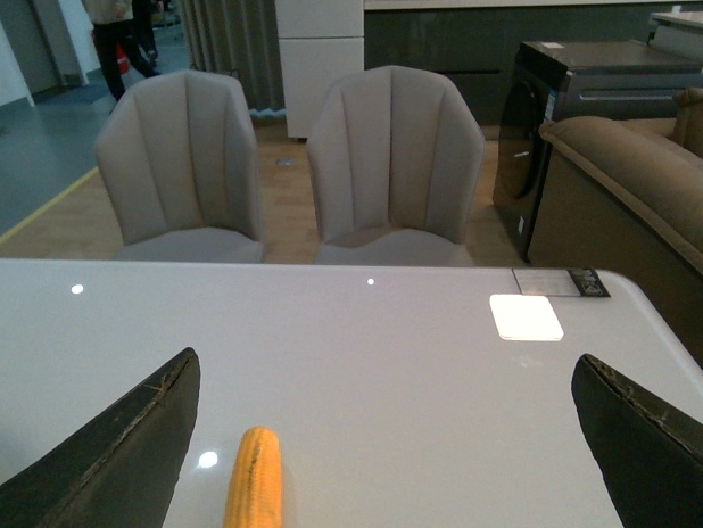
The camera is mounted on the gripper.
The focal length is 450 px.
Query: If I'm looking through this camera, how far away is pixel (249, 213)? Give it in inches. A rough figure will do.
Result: 53 inches.
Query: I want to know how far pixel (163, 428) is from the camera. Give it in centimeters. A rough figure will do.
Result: 8 centimeters.
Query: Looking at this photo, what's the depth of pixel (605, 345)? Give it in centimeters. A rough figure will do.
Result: 61 centimeters.
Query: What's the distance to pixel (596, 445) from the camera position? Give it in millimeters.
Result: 92 millimeters.
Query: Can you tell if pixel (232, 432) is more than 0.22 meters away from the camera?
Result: Yes.
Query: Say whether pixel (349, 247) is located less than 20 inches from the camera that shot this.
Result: No.
